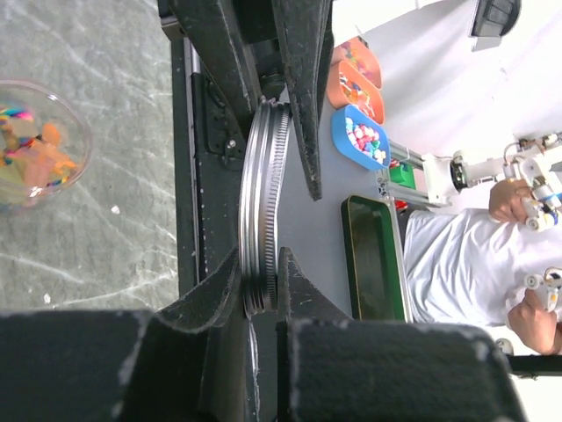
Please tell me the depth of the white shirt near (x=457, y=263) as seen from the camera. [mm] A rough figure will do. 901
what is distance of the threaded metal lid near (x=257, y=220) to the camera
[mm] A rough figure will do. 110
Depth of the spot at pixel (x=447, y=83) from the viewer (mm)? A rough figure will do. 1330
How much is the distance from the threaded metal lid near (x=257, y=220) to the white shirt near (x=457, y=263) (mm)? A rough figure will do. 932
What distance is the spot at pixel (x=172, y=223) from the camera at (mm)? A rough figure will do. 416
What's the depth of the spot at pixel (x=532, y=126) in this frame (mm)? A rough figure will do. 1817
